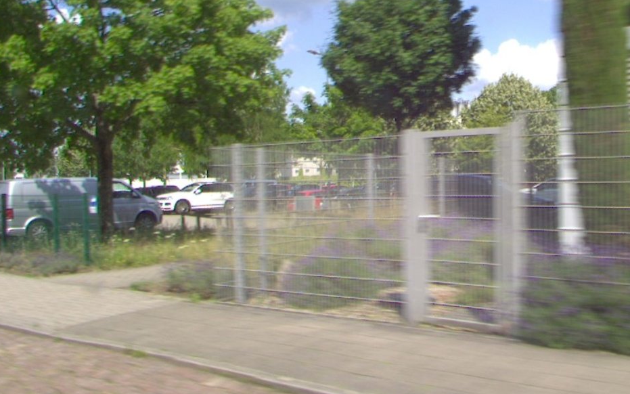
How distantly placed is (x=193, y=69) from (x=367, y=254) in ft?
21.5

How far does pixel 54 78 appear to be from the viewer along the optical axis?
1305cm

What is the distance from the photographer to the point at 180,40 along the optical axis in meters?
13.6

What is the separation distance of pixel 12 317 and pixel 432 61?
9176 millimetres

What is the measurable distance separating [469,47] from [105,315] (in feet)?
33.1

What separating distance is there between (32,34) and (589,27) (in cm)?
1417

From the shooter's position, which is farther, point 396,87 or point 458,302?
point 396,87

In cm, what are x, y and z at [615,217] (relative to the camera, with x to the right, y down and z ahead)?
(262, 18, 547)

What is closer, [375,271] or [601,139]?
[601,139]

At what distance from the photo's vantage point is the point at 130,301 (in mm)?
8925

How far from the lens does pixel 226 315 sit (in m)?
7.69

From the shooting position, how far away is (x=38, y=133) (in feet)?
59.5

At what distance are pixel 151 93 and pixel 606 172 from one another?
391 inches

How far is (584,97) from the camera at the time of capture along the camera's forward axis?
18.4ft

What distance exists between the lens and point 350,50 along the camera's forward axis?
49.4ft

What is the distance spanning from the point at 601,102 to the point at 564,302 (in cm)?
171

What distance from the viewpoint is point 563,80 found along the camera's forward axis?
5825 millimetres

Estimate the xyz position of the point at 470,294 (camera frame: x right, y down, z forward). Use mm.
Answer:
(1780, 1069, 7411)

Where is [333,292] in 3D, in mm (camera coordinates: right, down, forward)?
(249, 1064, 7843)

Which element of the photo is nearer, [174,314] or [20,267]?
[174,314]

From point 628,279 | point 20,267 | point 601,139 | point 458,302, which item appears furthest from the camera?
point 20,267

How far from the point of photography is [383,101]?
1662cm

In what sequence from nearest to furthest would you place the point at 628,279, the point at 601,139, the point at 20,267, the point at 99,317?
the point at 628,279
the point at 601,139
the point at 99,317
the point at 20,267
